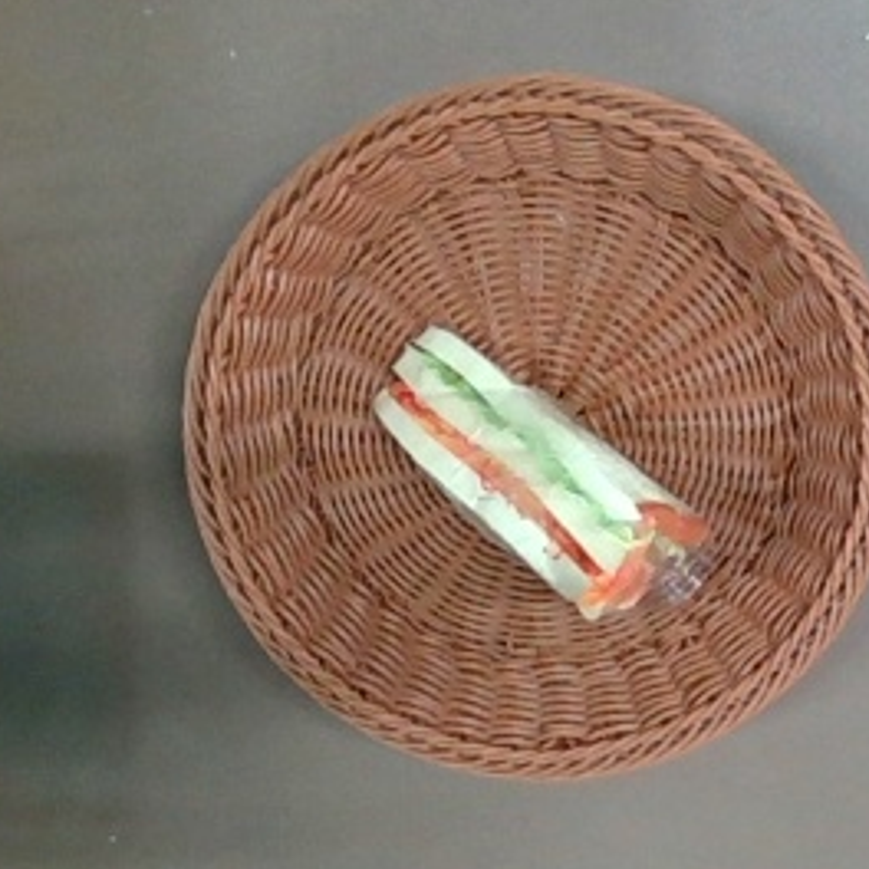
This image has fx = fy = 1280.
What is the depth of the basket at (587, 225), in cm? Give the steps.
Actual span ~ 29.0 cm
Edge pixels: (543, 77), (543, 778)
Span in pixels = 778 - 77 = 701 px
Depth = focal length * actual span / span in pixels = 1280 * 29.0 / 701 = 53.0 cm
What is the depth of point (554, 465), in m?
0.481
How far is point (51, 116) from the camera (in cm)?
54.5
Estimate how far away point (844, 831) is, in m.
0.627
